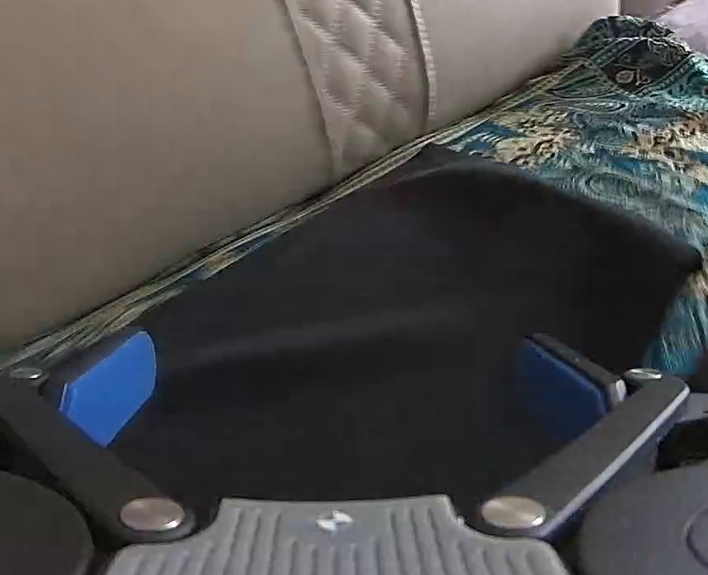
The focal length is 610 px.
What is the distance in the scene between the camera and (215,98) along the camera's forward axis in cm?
32.4

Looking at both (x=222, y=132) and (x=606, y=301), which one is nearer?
(x=606, y=301)

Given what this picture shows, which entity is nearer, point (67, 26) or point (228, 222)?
point (67, 26)

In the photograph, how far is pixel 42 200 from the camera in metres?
0.305

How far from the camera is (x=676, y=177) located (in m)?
0.312

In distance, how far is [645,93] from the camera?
0.392 metres

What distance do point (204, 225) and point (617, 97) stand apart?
0.954 ft

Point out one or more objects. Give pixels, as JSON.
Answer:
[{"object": "pants", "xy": [426, 289]}]

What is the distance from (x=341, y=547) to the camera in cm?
5.7

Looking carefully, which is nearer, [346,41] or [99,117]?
[99,117]

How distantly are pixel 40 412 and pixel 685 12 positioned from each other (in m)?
0.650

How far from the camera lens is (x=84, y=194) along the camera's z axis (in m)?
0.313

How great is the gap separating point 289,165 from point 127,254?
0.360 ft

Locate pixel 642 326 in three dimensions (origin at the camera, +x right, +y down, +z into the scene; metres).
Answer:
(0.121, 0.020, 0.242)

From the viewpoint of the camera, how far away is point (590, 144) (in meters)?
0.351

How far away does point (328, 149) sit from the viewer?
371mm

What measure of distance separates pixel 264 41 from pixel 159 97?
2.64 inches

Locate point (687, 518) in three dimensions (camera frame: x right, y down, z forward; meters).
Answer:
(0.035, 0.026, 0.056)
